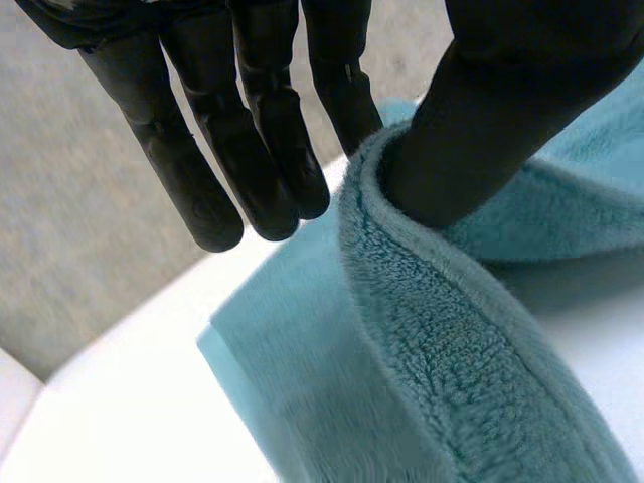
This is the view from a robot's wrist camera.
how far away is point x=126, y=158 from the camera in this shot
Estimated at 58.0 centimeters.
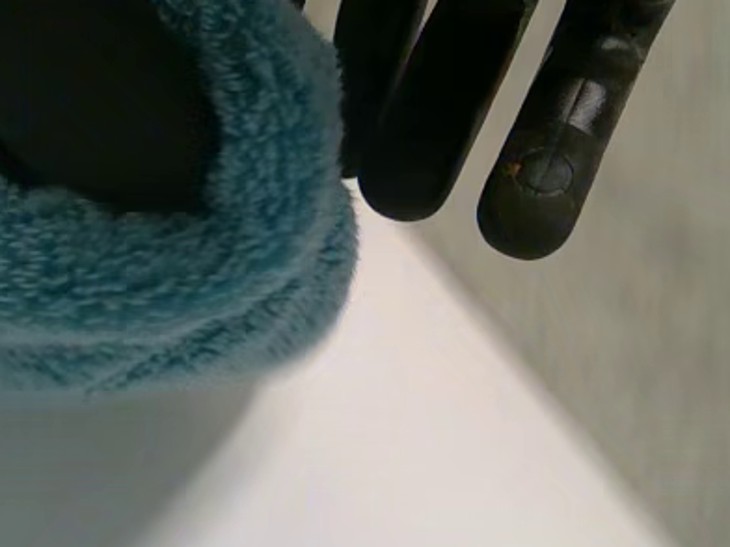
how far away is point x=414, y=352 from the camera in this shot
Estimated at 54.7 centimeters.
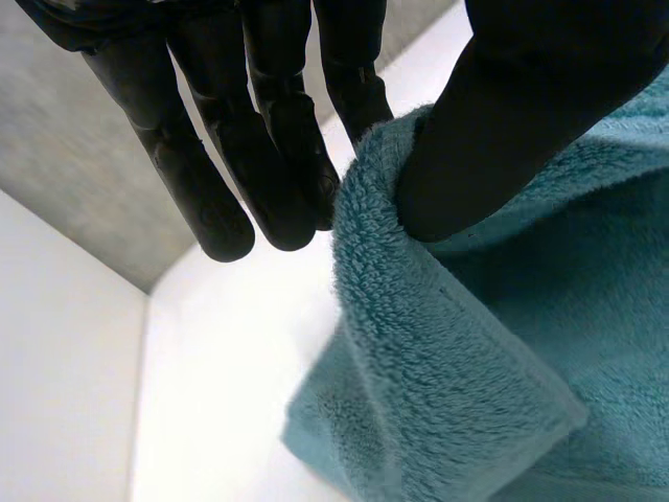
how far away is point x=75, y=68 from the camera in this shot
Estimated at 54.5 centimeters.
